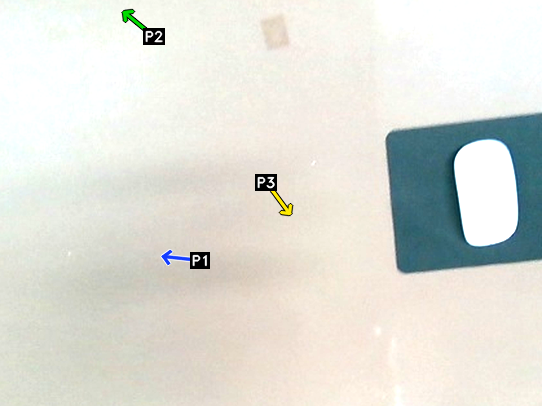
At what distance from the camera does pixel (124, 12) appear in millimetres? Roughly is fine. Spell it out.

Five hundred thirty-six millimetres

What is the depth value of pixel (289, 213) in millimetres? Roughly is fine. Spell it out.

Five hundred sixty-five millimetres

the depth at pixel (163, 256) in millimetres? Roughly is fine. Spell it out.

Five hundred ninety-seven millimetres

